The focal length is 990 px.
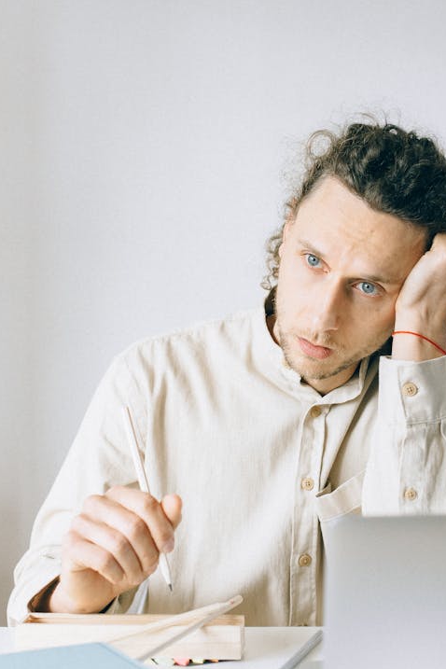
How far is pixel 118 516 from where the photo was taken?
3.05ft

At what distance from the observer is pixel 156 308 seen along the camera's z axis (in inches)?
92.6

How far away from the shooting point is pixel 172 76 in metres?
2.35

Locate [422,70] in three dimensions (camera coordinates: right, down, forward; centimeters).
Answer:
(48, -64, 239)

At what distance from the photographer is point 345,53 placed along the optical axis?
2.38 m

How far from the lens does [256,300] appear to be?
2.37 metres

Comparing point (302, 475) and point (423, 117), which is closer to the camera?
point (302, 475)

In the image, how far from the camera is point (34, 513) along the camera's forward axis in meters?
2.35

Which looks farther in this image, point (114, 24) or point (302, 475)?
point (114, 24)

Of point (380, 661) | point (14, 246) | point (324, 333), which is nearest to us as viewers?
point (380, 661)

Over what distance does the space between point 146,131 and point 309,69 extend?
414 mm

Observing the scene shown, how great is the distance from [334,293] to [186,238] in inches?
41.0

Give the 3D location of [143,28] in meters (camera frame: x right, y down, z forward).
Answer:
(-0.19, -0.71, 2.35)

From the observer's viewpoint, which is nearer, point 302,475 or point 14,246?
point 302,475

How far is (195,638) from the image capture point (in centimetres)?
90

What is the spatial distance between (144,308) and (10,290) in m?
0.31

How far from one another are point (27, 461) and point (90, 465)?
1028 millimetres

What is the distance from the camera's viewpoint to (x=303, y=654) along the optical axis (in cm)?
91

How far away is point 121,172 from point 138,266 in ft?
0.73

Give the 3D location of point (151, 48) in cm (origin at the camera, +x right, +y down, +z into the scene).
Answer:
(-17, -67, 235)

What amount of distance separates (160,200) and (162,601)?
1.22 metres

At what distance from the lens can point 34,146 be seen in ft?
7.64

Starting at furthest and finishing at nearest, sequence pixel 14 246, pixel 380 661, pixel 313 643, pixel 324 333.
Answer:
pixel 14 246 → pixel 324 333 → pixel 313 643 → pixel 380 661
